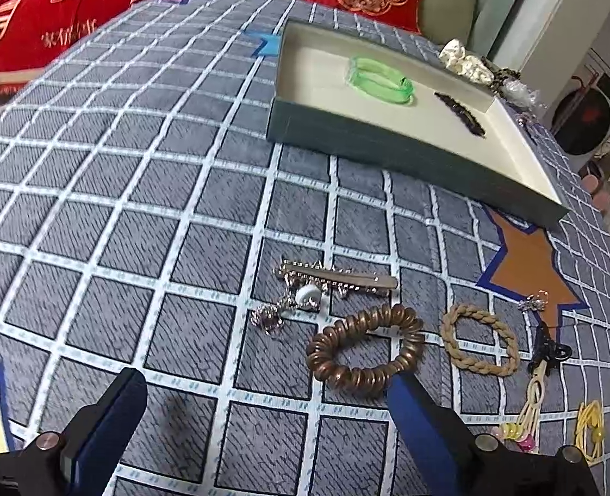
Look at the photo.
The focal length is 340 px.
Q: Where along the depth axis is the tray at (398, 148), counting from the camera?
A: Roughly 22.0 centimetres
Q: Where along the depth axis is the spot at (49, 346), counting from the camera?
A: Roughly 11.2 centimetres
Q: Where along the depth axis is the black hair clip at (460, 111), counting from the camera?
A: Roughly 33.9 centimetres
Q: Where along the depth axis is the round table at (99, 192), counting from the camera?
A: Roughly 16.4 centimetres
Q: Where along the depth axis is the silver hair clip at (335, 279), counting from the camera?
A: Roughly 16.8 centimetres
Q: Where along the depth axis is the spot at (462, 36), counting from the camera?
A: Roughly 107.1 centimetres
